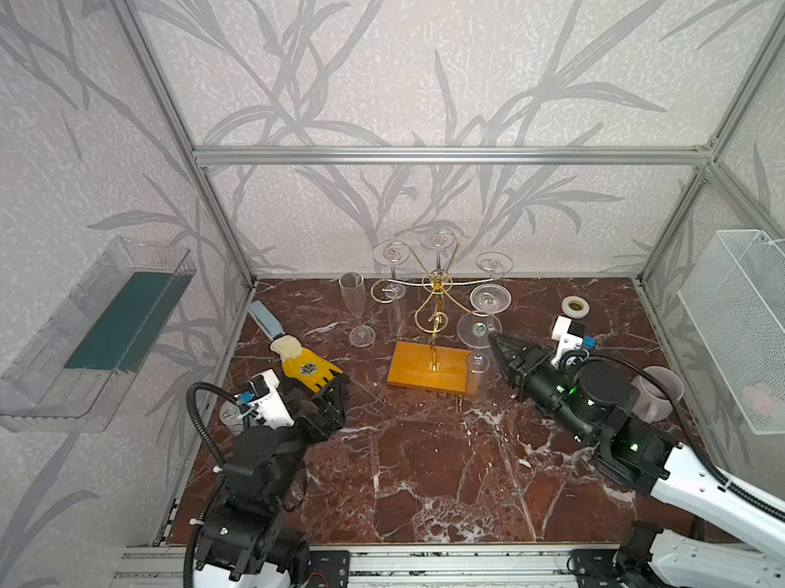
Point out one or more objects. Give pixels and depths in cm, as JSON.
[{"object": "back-left clear wine glass", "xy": [392, 253], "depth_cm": 80.1}, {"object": "back-centre clear wine glass", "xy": [437, 239], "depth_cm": 82.7}, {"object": "back-right clear wine glass", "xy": [496, 265], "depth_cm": 80.2}]
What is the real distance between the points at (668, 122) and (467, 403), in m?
0.779
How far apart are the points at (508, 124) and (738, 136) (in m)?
0.502
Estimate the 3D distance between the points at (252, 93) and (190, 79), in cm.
12.0
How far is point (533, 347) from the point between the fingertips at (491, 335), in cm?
7.5
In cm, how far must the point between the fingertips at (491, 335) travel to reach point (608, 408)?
22.0
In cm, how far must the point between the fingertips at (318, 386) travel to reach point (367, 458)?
25.4
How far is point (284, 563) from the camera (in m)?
0.633
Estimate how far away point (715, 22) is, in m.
0.791
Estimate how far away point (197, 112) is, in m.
0.902
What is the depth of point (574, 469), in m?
0.879
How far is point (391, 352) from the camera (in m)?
1.046
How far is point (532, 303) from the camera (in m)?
1.186
